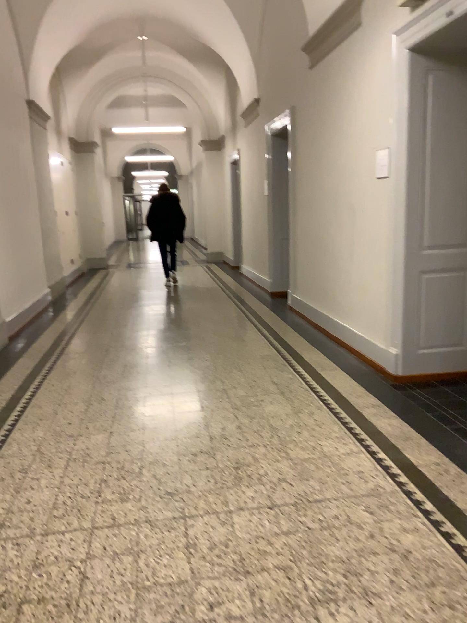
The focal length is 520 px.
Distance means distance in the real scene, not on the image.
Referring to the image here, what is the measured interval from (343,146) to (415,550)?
3510 millimetres

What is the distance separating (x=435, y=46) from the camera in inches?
135

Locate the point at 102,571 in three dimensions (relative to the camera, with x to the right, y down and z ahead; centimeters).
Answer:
(-49, 101, 195)

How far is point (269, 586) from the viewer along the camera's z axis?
185cm

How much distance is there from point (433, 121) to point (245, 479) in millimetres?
2736

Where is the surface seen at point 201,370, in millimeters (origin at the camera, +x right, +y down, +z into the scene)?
(-256, 545, 4328)

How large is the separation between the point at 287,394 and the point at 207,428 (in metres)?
0.77

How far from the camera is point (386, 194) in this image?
3.83m

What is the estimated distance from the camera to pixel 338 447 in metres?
2.89

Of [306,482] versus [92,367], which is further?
[92,367]

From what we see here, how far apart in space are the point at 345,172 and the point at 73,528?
142 inches

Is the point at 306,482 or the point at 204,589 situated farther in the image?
the point at 306,482

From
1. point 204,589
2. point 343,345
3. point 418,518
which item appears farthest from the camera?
point 343,345

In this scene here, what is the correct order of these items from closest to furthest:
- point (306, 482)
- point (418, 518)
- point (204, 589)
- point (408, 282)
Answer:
point (204, 589) → point (418, 518) → point (306, 482) → point (408, 282)

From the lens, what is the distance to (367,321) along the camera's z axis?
14.7 feet

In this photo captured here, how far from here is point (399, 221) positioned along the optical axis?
3705 millimetres

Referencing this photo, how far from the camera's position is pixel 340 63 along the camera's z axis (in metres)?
4.57

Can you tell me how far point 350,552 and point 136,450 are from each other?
1.38 m

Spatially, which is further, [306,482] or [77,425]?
[77,425]

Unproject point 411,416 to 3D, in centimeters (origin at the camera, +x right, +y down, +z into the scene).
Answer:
(113, 70, 327)

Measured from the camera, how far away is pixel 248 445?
2.96 metres

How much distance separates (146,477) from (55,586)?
0.80 meters

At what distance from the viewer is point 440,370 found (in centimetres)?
390
